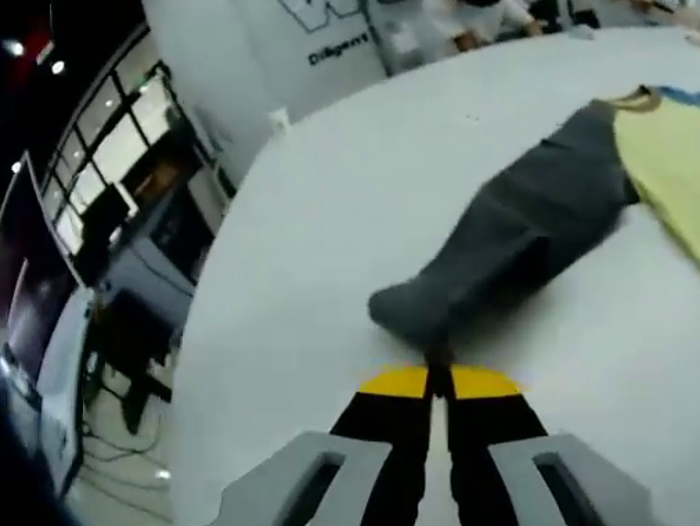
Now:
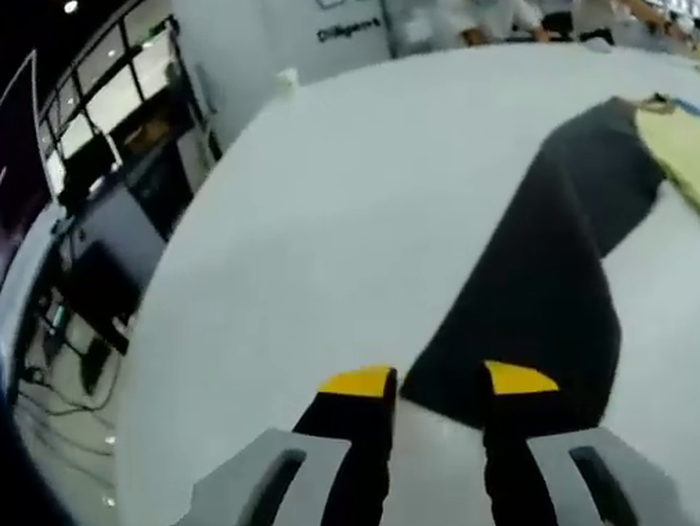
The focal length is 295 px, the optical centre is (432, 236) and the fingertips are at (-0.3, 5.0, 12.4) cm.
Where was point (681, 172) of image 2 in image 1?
[655, 192]
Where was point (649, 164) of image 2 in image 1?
[625, 186]
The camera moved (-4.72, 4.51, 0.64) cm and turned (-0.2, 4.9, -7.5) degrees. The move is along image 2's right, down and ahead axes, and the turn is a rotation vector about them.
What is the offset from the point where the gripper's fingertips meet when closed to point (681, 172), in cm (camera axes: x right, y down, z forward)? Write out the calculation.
Match in image 1: (655, 192)
Lens distortion: too large to triangulate
Depth by eye ≈ 19.6 cm
Right of the camera ≈ 23.1 cm
Down from the camera ≈ -6.0 cm
Offset = (right, down, depth) - fingertips = (23.1, -6.0, 19.6) - (-0.3, 5.0, 12.4) = (23.4, -11.0, 7.2) cm
Between the fingers? no
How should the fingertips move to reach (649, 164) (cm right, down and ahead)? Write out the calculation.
Match in image 1: (625, 186)
Lens distortion: too large to triangulate
Depth by eye ≈ 21.1 cm
Right of the camera ≈ 19.9 cm
Down from the camera ≈ -6.7 cm
Offset = (right, down, depth) - fingertips = (19.9, -6.7, 21.1) - (-0.3, 5.0, 12.4) = (20.2, -11.7, 8.7) cm
Between the fingers? no
